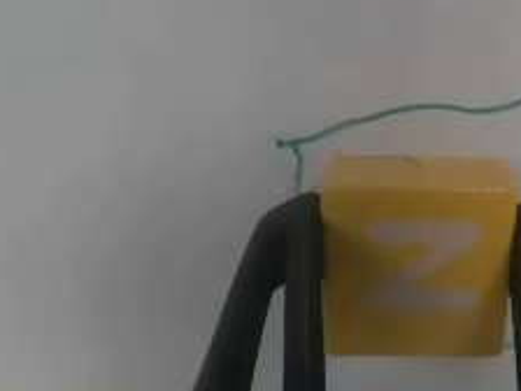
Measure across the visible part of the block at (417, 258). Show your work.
Actual size ≈ 3.3 cm
Edges: (416, 355), (420, 157)
Apparent size = √((420 − 416)² + (355 − 157)²) = 198 px
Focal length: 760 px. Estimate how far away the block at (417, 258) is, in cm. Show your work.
Distance from the camera = focal length × actual size ÷ apparent size = 760 × 3.3 ÷ 198 = 12.7 cm
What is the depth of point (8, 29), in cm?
12.9
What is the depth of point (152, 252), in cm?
14.7
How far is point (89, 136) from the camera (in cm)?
13.7
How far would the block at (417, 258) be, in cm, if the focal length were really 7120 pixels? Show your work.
Distance from the camera = focal length × actual size ÷ apparent size = 7120 × 3.3 ÷ 198 = 118.7 cm
